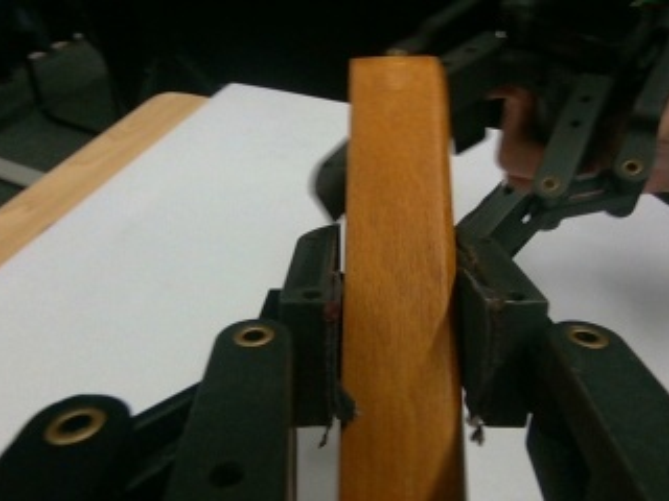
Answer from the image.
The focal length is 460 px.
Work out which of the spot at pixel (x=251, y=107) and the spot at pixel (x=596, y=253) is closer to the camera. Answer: The spot at pixel (x=596, y=253).
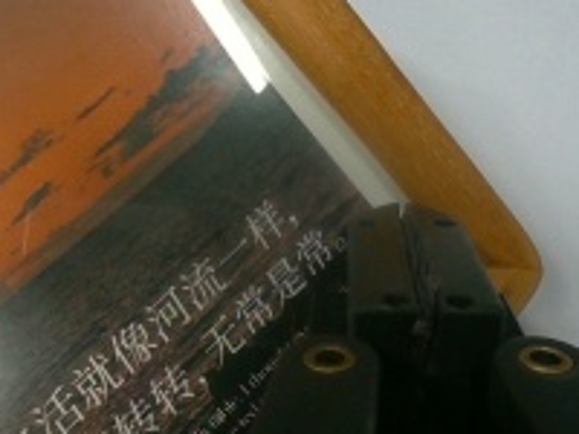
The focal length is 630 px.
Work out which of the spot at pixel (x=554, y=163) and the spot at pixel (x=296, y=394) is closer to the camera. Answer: The spot at pixel (x=296, y=394).
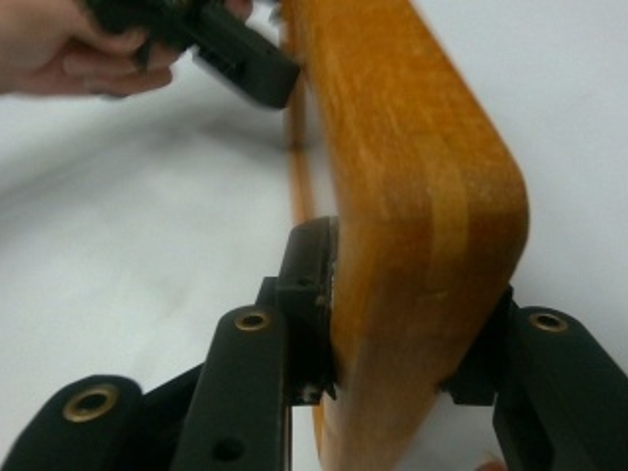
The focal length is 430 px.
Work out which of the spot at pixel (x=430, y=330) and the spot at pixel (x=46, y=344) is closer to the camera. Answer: The spot at pixel (x=430, y=330).
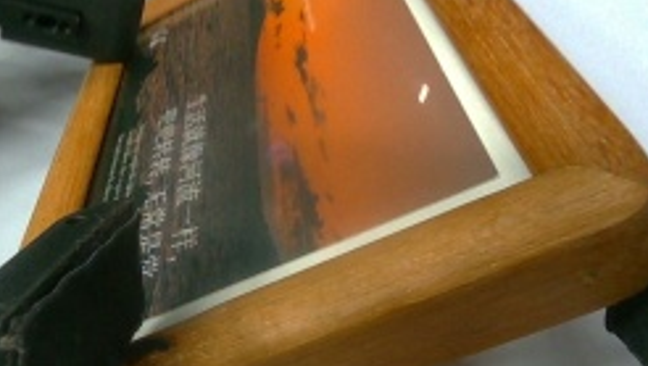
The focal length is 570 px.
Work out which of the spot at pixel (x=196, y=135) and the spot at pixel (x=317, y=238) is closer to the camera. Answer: The spot at pixel (x=317, y=238).
